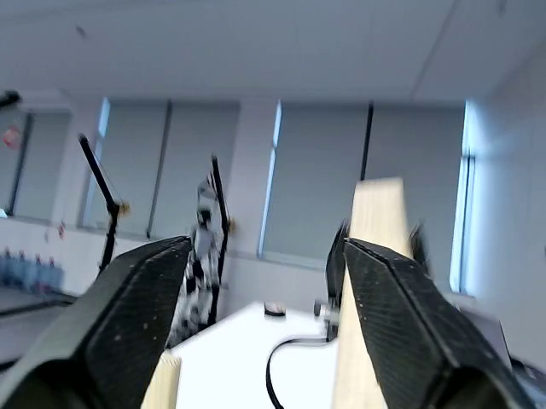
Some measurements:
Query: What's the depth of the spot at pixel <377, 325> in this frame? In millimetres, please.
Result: Its depth is about 72 mm.
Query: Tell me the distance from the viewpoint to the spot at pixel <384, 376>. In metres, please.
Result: It's 0.069 m away.
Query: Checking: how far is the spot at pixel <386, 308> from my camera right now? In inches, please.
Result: It's roughly 2.7 in from the lens.
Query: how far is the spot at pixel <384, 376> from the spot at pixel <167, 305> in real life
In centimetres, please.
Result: roughly 6.5 cm
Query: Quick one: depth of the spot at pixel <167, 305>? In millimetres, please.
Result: The camera is 80 mm from the spot at pixel <167, 305>.
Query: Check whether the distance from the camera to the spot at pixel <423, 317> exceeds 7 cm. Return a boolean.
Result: false
